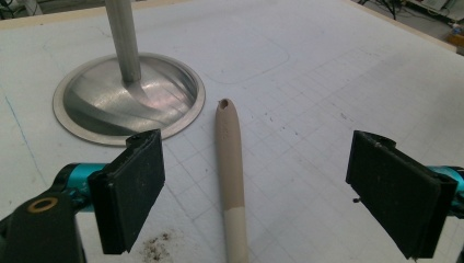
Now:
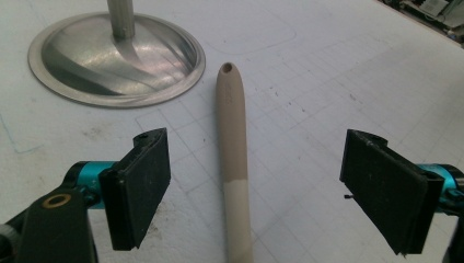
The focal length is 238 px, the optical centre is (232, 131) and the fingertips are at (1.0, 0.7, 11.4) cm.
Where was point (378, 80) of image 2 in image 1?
[368, 96]
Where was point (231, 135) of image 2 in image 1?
[229, 165]
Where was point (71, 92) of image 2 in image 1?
[90, 135]
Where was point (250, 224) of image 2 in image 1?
[248, 246]
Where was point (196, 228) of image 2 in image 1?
[202, 251]
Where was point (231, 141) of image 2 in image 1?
[229, 171]
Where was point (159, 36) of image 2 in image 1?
[162, 73]
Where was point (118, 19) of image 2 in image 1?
[126, 65]
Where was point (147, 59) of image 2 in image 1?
[154, 96]
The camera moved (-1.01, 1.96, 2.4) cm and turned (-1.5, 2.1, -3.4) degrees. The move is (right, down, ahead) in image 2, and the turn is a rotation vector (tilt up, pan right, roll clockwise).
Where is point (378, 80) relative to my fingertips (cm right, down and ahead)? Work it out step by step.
Match in image 1: (368, 96)
Lens distortion: small
Corrected for the turn = (368, 96) rotated by (1.5, -2.1, 3.4) degrees = (359, 98)
Parallax in x = 359 − 378 = -19 px
Pixels from centre = 359 − 232 = 127 px
Depth = (focal length × move right − pixels from centre × move ahead) ÷ parallax = (238 × (-1.01) − 127 × 2.4) ÷ (-19) = (-240.38 − 304.8) ÷ (-19) = -545.18 ÷ (-19) = 28.7 cm
Right of the camera = (x − centre x) × depth ÷ focal length = (378 − 232) × 28.7 ÷ 238 = 17.6 cm
Down from the camera = (y − centre y) × depth ÷ focal length = (80 − 131) × 28.7 ÷ 238 = -6.2 cm
Offset = (right, down, depth) − fingertips = (17.6, -6.2, 28.7) − (1.0, 0.7, 11.4) = (16.6, -6.9, 17.3) cm
Between the fingers? no
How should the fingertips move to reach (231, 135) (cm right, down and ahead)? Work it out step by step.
Match in image 1: (229, 165)
Lens distortion: small
Corrected for the turn = (229, 165) rotated by (1.5, -2.1, 3.4) degrees = (218, 158)
Parallax in y = 158 − 135 = 23 px
Pixels from centre = 158 − 131 = 27 px
Depth = (focal length × move down − pixels from centre × move ahead) ÷ parallax = (238 × 1.96 − 27 × 2.4) ÷ 23 = (466.48 − 64.8) ÷ 23 = 401.68 ÷ 23 = 17.5 cm
Right of the camera = (x − centre x) × depth ÷ focal length = (231 − 232) × 17.5 ÷ 238 = -0.1 cm
Down from the camera = (y − centre y) × depth ÷ focal length = (135 − 131) × 17.5 ÷ 238 = 0.3 cm
Offset = (right, down, depth) − fingertips = (-0.1, 0.3, 17.5) − (1.0, 0.7, 11.4) = (-1.1, -0.4, 6.1) cm
Between the fingers? no
